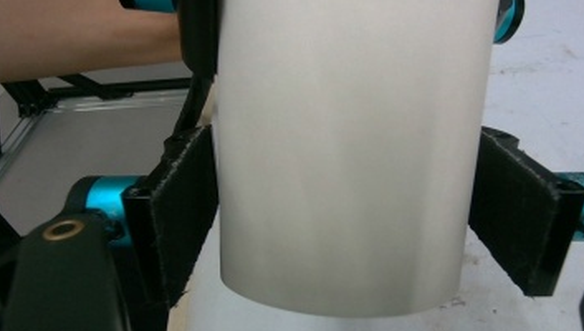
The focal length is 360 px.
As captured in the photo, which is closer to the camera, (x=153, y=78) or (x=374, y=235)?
(x=374, y=235)

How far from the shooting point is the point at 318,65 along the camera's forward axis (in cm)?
6.8

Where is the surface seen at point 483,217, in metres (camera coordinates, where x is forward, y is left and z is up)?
(0.092, -0.051, -0.014)

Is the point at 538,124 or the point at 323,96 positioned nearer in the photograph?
the point at 323,96

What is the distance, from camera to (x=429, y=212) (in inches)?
2.88

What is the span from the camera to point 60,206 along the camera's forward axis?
1182 millimetres

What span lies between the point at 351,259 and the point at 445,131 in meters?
0.033

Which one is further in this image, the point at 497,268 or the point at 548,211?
the point at 497,268

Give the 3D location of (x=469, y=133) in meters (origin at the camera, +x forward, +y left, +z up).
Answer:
(0.076, -0.038, 0.007)

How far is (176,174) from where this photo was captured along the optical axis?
0.082 m

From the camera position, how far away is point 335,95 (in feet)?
0.226

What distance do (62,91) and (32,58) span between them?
5.037ft

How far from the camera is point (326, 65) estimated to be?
0.068m

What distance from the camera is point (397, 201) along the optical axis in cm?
7.2

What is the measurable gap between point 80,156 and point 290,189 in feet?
4.854

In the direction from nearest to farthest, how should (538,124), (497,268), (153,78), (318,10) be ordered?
(318,10)
(497,268)
(538,124)
(153,78)

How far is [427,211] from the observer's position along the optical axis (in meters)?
0.073

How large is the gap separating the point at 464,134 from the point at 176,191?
0.064 m

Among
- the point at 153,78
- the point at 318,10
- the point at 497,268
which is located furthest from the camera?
the point at 153,78

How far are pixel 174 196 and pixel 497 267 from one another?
0.709 feet

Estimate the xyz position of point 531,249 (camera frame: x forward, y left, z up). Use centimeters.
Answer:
(7.5, -5.2, -1.8)

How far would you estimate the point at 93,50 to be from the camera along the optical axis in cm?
25.9

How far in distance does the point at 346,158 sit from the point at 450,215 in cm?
2.7
